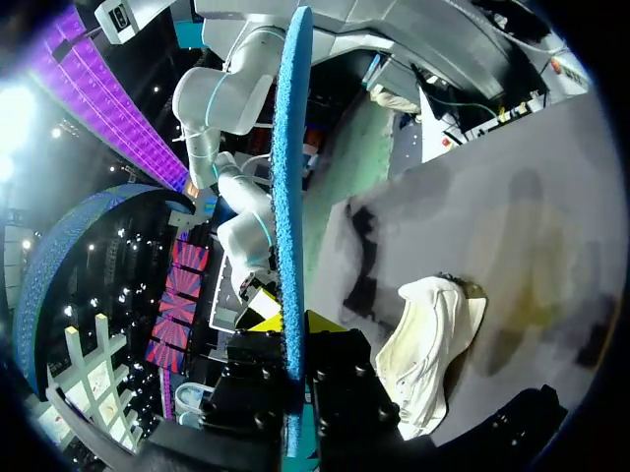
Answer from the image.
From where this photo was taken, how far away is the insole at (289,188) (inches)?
2.4 in
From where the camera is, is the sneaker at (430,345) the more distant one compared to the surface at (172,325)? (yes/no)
No
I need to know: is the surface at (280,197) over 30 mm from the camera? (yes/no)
Yes
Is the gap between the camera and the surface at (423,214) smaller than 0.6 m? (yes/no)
Yes
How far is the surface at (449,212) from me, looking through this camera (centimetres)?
30.0 cm
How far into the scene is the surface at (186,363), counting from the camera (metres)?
5.814 m
